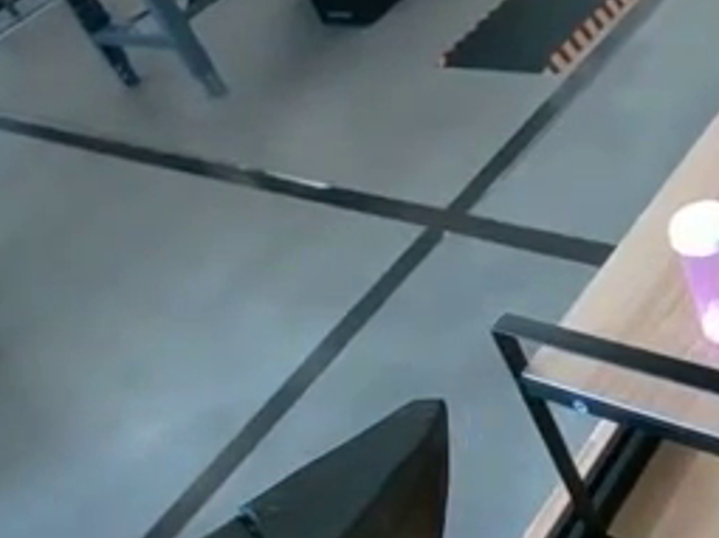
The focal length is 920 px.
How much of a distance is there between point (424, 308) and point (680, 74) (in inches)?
40.12

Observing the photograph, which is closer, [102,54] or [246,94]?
[246,94]

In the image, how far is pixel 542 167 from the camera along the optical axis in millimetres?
2389

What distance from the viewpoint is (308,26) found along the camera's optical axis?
12.513 ft

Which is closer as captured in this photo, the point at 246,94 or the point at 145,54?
the point at 246,94

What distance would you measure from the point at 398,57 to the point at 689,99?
121.7cm

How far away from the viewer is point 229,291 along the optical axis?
101.19 inches

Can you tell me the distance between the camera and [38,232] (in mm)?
3328

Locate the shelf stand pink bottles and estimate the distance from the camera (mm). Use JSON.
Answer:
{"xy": [711, 274], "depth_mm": 342}

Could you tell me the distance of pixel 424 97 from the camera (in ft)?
9.734

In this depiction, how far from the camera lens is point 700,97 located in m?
2.316

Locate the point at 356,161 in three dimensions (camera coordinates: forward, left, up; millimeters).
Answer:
(2820, -6, 319)

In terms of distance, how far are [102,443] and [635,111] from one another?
1.565 metres

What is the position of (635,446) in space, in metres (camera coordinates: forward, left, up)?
(0.513, -0.160, -0.104)

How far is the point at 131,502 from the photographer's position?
208.6 cm

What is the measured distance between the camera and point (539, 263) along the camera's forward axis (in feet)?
6.822

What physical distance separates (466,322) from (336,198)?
2.611ft

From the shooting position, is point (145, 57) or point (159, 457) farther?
point (145, 57)
